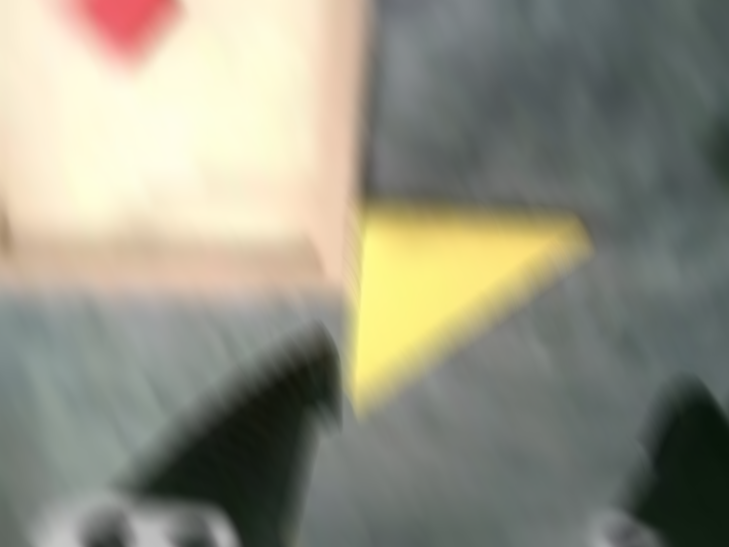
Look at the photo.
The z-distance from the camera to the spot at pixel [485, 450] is 20.0cm.
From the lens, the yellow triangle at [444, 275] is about 16.3cm away.
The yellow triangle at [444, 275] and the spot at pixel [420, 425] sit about 6.6cm from each other.
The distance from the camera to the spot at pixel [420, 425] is 19.7cm.
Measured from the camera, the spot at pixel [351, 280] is 16.3cm away.
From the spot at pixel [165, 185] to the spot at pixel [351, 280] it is 6.4cm.
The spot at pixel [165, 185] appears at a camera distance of 15.8cm.
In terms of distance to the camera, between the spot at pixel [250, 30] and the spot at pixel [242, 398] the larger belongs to the spot at pixel [250, 30].
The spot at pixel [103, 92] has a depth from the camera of 14.8cm.
